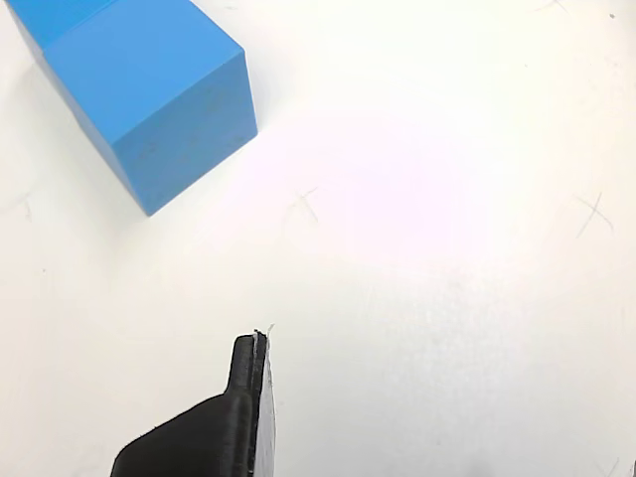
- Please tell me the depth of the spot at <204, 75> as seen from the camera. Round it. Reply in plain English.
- From the lens, the spot at <204, 75> is about 20 cm away.
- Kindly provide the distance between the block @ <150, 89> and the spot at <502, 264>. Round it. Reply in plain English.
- The actual distance between the block @ <150, 89> and the spot at <502, 264> is close to 13 cm.
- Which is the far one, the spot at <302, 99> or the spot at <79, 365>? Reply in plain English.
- Of the spot at <302, 99> and the spot at <79, 365>, the one farther from the camera is the spot at <302, 99>.
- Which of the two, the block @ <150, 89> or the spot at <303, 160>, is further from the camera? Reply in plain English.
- Of the two, the block @ <150, 89> and the spot at <303, 160>, the farther is the spot at <303, 160>.
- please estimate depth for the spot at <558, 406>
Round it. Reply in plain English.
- The distance between the lens and the spot at <558, 406> is 21 cm.
